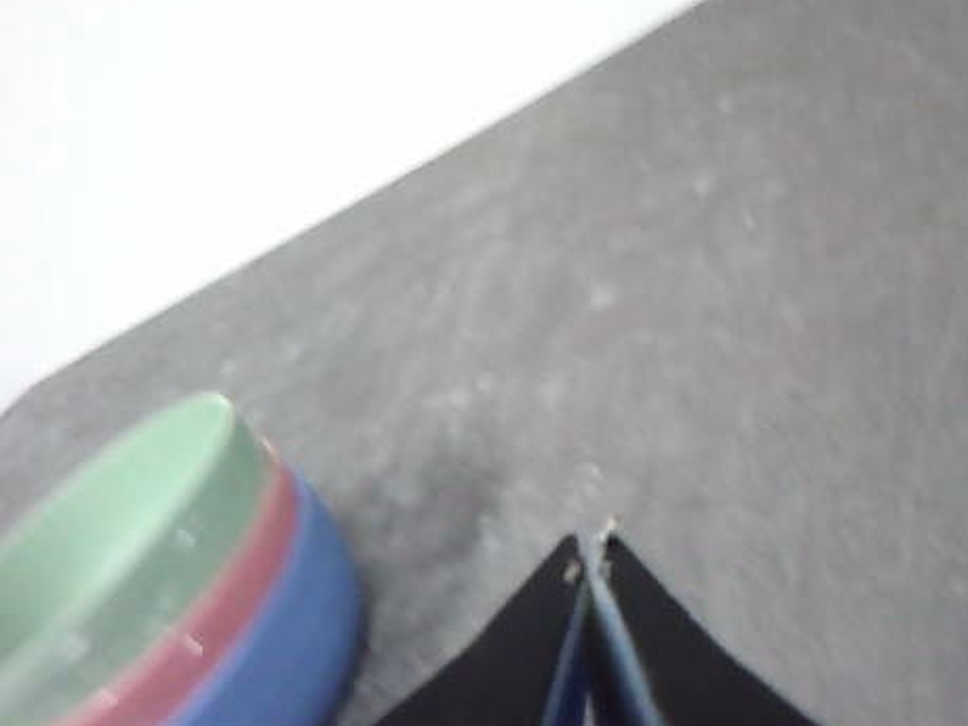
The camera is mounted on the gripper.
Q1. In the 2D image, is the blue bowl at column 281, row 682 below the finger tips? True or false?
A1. true

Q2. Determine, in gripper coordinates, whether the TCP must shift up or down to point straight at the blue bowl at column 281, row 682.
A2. down

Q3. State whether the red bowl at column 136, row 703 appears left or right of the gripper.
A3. left

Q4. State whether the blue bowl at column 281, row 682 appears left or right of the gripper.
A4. left

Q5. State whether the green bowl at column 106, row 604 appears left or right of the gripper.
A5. left

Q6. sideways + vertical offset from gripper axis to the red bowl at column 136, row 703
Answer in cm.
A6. left 14.3cm, then down 13.3cm

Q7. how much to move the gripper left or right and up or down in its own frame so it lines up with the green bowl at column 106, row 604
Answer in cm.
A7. left 14.6cm, then down 9.7cm

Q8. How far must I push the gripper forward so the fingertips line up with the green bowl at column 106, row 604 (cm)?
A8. 12.9cm

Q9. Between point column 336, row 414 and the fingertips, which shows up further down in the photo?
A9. the fingertips

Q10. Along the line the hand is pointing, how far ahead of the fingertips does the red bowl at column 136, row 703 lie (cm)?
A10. 12.8cm

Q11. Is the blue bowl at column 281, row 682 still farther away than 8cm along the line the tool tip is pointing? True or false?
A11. true

